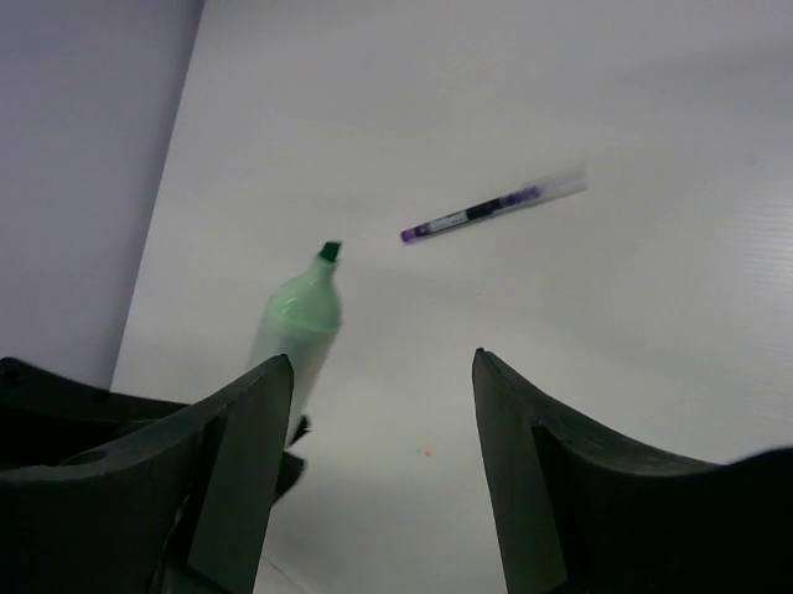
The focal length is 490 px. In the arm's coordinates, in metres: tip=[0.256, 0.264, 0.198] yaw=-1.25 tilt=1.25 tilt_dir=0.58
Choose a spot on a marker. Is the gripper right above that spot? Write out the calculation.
Marker: at (568, 182)
Going straight down, the gripper lands at: (580, 399)
Offset right in the picture ≈ 0.011 m, after correcting for the viewing angle (in raw pixels, the point is left of the landing spot)
Offset up in the picture ≈ 0.132 m
Picture right, in the arm's axes = (cos(yaw), sin(yaw)) = (cos(-1.25), sin(-1.25)) = (0.315, -0.949)
Picture up, in the arm's axes = (-sin(yaw), cos(yaw)) = (0.949, 0.315)
Move = offset right × picture right + offset up × picture up = 0.011 × (0.315, -0.949) + 0.132 × (0.949, 0.315) = (0.129, 0.031) m
Target = tip + move = (0.256, 0.264) + (0.129, 0.031) = (0.385, 0.295) m
Length of the move = √(0.129² + 0.031²) = 0.133 m
Lined up (within 0.02 m)? 0.133 ≥ 0.02, so no
